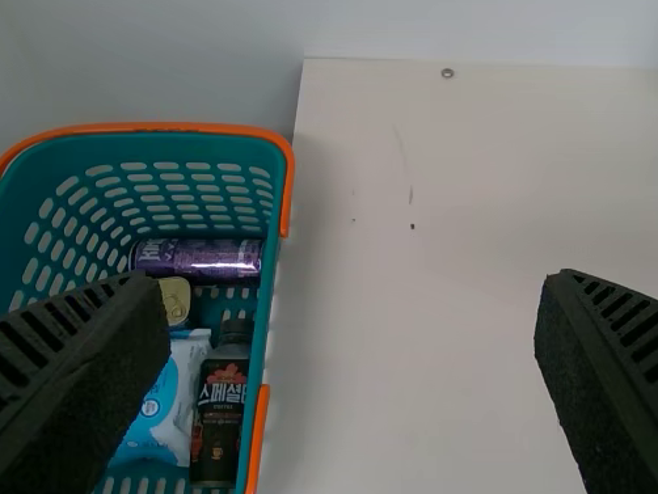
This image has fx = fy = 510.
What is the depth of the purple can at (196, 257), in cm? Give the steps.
Actual size ≈ 4.5 cm
Opposite edges: (196, 239), (196, 278)
Size in the image = 278 - 239 = 39 px
Depth = focal length · actual size / size in the image = 510 · 4.5 / 39 = 58.8 cm
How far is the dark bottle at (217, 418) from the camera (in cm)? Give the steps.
Actual size ≈ 16.7 cm
Opposite edges: (210, 488), (229, 319)
Size in the image = √((229 - 210)² + (488 - 319)²) = 170 px
Depth = focal length · actual size / size in the image = 510 · 16.7 / 170 = 50.1 cm
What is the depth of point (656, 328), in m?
0.09
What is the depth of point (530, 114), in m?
0.57
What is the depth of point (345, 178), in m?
0.53
